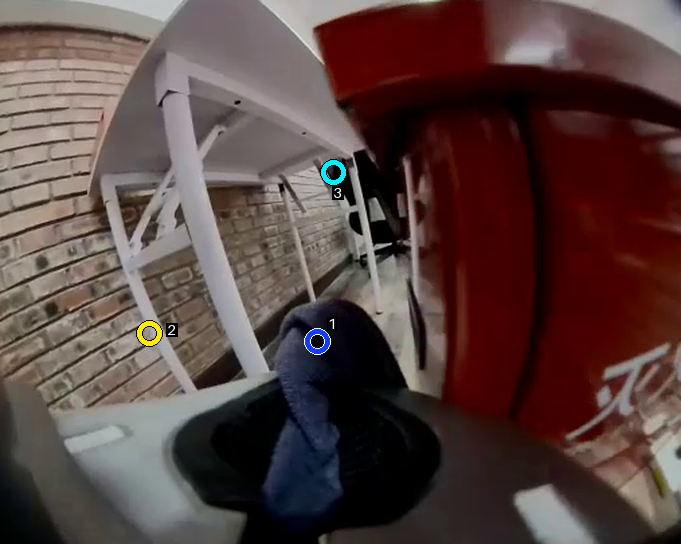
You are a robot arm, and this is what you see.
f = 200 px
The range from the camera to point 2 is 17.9 in.
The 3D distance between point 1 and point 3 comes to 49.2 in.
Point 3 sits 46.0 in from the camera.
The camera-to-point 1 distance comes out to 3.7 in.
